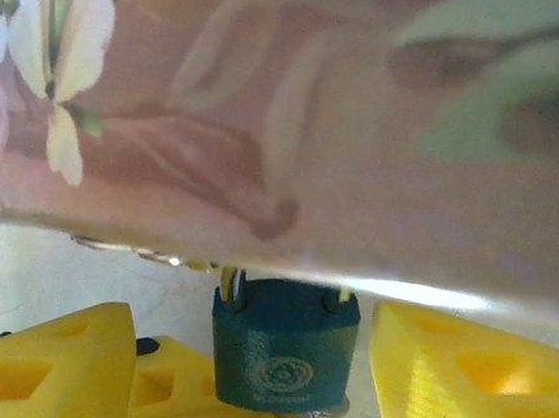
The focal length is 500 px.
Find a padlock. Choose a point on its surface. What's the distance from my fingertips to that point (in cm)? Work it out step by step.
Where the fingertips would meet: at (250, 324), depth ≈ 9.3 cm
Padlock: at (283, 332), depth ≈ 8.3 cm
Ahead = object depth − fingertip depth = 8.3 − 9.3 = -1.0 cm
Right of the fingertips ≈ 0.5 cm
Down from the fingertips ≈ -0.3 cm
Total distance = √(ahead² + right² + down²) = √((-1.0)² + 0.5² + (-0.3)²) = 1.2 cm
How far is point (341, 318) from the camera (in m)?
0.084
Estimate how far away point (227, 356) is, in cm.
9.0
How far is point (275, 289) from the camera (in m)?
0.088
